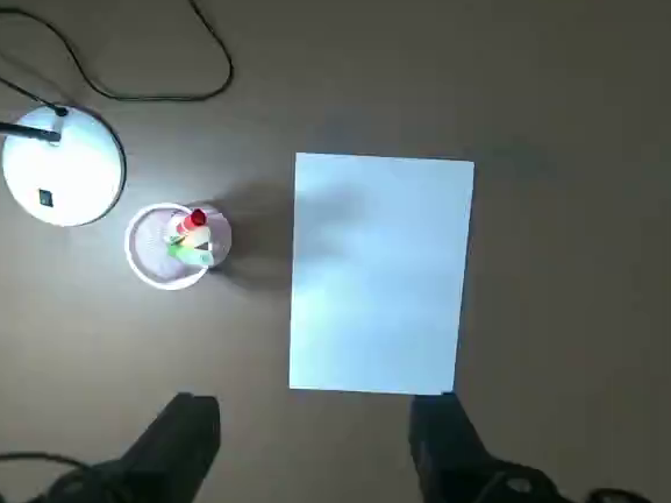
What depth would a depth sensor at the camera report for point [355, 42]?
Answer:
0.517 m.
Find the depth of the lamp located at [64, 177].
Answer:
0.521 m.
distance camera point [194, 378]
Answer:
0.577 m.
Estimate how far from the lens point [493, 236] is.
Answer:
0.546 m.
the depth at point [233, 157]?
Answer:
0.537 m.
